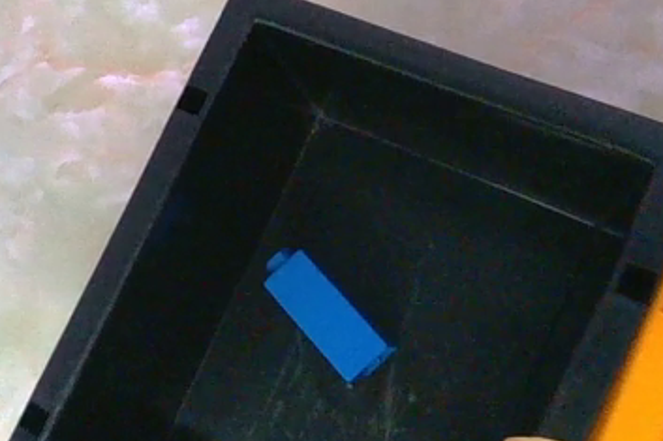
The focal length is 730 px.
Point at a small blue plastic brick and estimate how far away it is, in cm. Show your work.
Location: (329, 321)
Opposite edges: (270, 258), (373, 368)
Span in the image = √((373 - 270)² + (368 - 258)²) = 151 px
Real span ≈ 4.4 cm
Distance from the camera = focal length · real span / span in the image = 730 · 4.4 / 151 = 21.3 cm
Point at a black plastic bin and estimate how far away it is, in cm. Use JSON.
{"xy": [496, 214], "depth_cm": 23.6}
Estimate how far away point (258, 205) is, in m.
0.24
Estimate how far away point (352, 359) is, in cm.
20.8
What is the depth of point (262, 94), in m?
0.21
